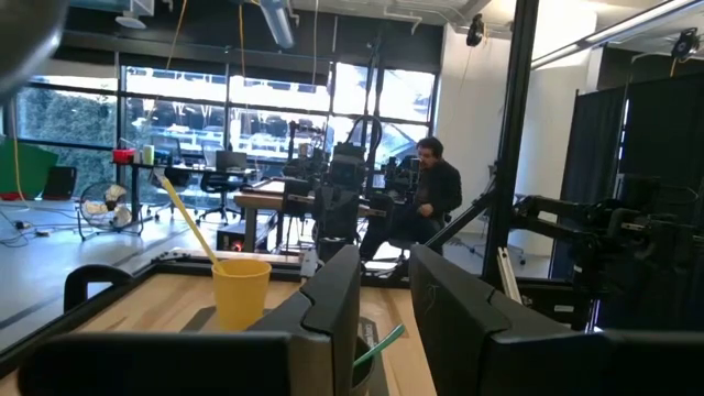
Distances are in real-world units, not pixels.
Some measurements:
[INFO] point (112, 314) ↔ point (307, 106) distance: 14 feet
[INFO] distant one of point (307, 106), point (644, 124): point (307, 106)
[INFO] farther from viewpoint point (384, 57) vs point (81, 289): point (384, 57)
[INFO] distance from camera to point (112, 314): 2 feet
